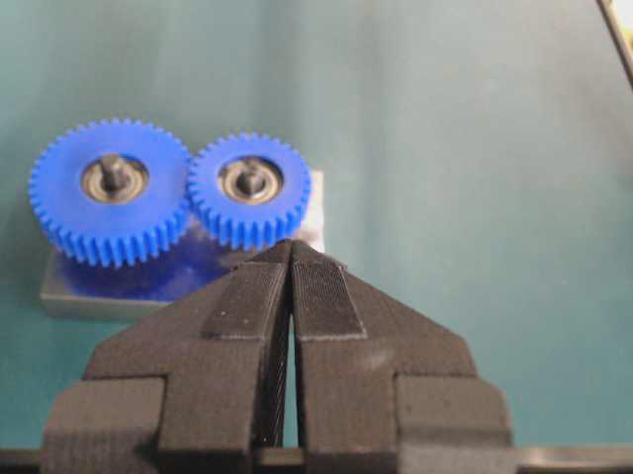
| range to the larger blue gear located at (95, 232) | 29.6 cm. |
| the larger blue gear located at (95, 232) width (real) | 7.5 cm. |
